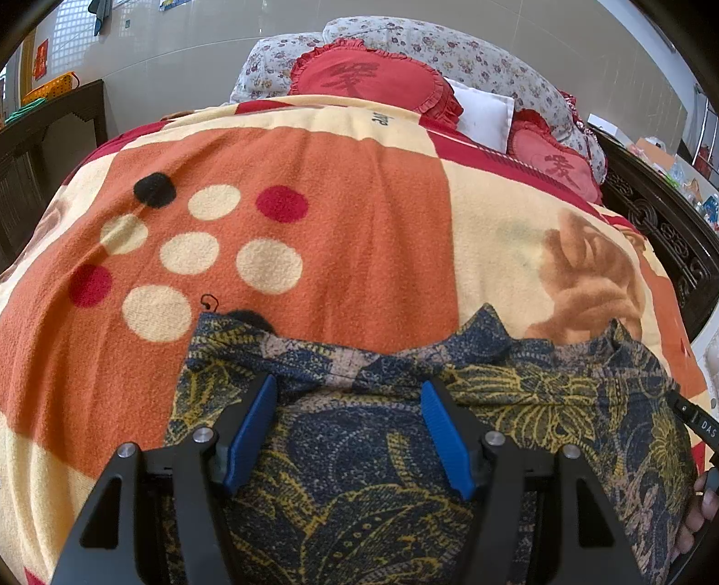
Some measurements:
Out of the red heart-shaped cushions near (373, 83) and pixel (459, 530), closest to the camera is pixel (459, 530).
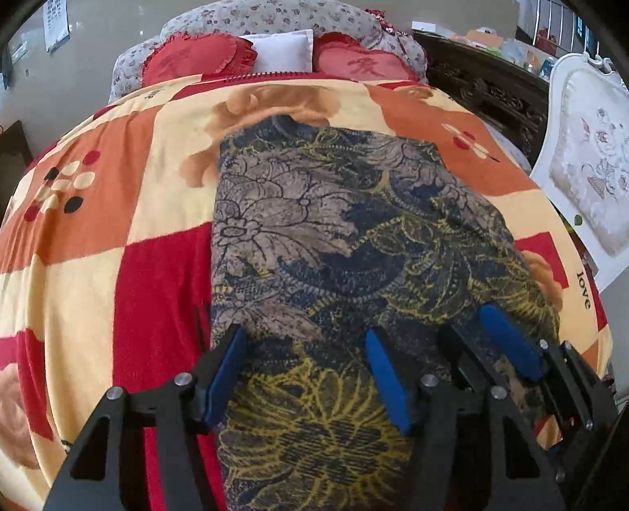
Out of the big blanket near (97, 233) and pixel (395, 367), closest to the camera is pixel (395, 367).
